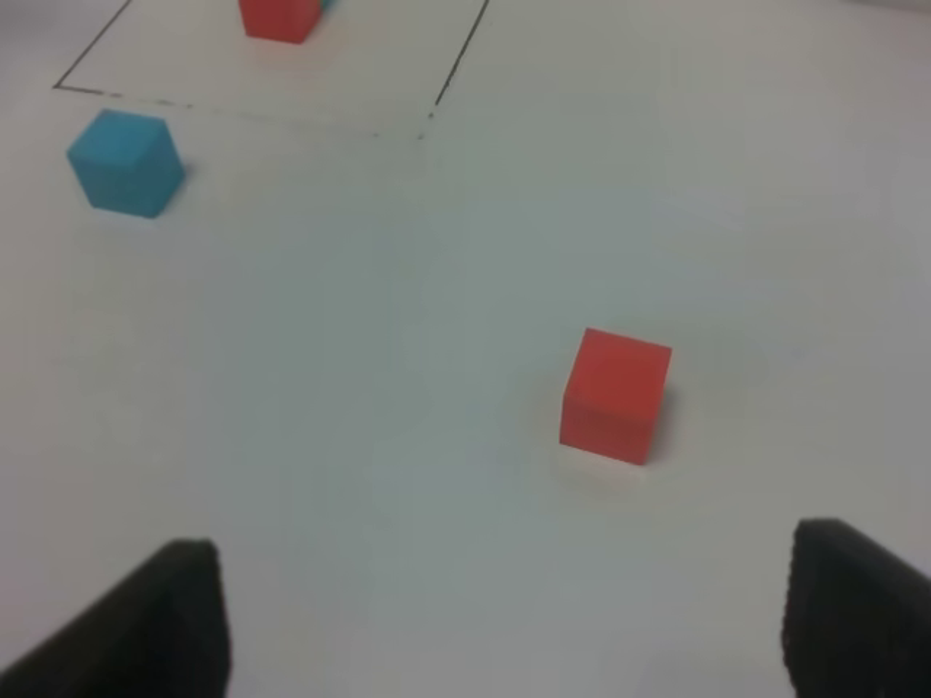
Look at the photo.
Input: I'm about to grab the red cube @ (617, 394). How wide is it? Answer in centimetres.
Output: The red cube @ (617, 394) is roughly 4.0 cm across.
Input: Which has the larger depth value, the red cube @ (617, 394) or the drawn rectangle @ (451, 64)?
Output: Between the red cube @ (617, 394) and the drawn rectangle @ (451, 64), the more distant from the lens is the drawn rectangle.
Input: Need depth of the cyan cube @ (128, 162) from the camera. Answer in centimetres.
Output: Seen from the camera, the cyan cube @ (128, 162) lies at a depth of 46.5 cm.
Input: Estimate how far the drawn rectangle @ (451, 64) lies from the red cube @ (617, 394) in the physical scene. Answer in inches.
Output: The red cube @ (617, 394) and the drawn rectangle @ (451, 64) are 11.9 in apart.
